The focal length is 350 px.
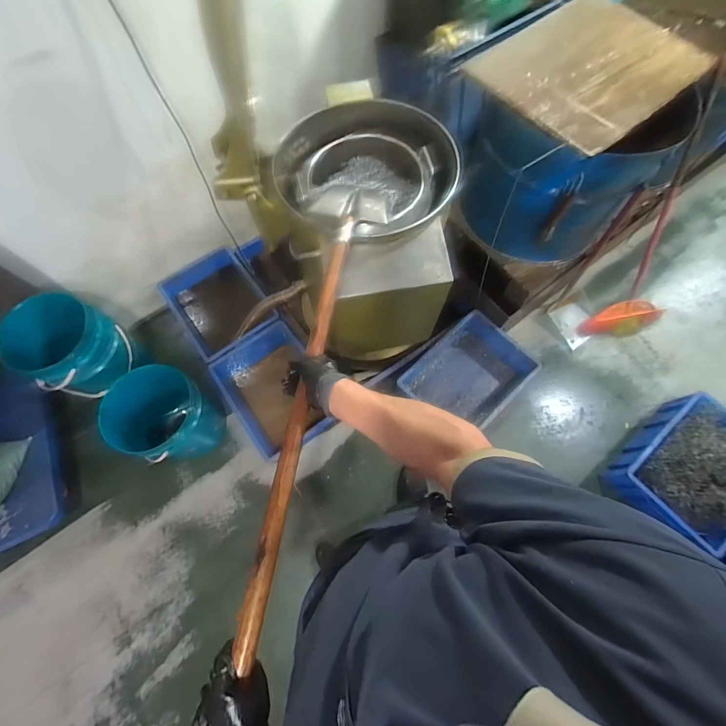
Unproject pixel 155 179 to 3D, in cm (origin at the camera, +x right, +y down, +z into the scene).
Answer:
(-69.5, -61.5, 116.3)

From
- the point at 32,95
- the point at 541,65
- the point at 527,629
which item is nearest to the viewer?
the point at 527,629

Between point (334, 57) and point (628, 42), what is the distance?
2.968ft

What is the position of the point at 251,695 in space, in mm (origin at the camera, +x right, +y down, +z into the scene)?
(-142, 424, 442)

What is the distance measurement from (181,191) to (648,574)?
150.4 centimetres

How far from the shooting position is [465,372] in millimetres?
1488

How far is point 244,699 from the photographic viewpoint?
0.435 metres

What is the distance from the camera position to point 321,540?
1.287 m

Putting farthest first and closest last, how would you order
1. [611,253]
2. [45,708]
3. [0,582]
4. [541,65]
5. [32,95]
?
1. [611,253]
2. [0,582]
3. [45,708]
4. [541,65]
5. [32,95]

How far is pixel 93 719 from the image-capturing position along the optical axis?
3.650ft

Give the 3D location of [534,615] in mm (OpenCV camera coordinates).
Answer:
(96, 141, 194)

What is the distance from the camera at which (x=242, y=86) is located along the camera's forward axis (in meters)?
0.704

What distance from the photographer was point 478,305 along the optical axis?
56.07 inches

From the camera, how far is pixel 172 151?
113.1cm

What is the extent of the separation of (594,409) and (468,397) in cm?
53.3

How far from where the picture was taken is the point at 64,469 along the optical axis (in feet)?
4.633

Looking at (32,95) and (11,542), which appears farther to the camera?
(11,542)

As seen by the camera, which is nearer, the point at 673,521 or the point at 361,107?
the point at 361,107

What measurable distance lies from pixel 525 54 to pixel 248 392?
1510mm

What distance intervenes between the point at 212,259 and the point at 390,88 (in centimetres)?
100.6

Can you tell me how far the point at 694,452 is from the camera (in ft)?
3.899

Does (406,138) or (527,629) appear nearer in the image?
(527,629)

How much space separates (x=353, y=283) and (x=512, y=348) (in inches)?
31.77
